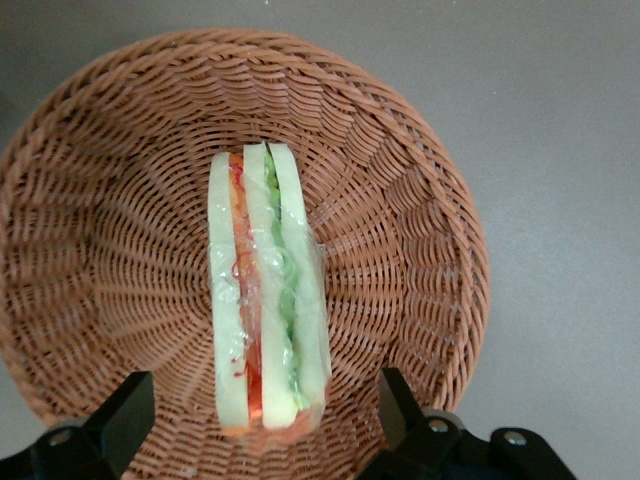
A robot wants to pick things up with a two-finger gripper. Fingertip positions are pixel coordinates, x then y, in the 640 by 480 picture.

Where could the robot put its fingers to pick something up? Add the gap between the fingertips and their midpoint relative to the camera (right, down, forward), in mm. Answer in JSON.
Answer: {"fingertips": [[197, 300], [347, 327]], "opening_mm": 69, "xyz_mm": [-23, 31, 176]}

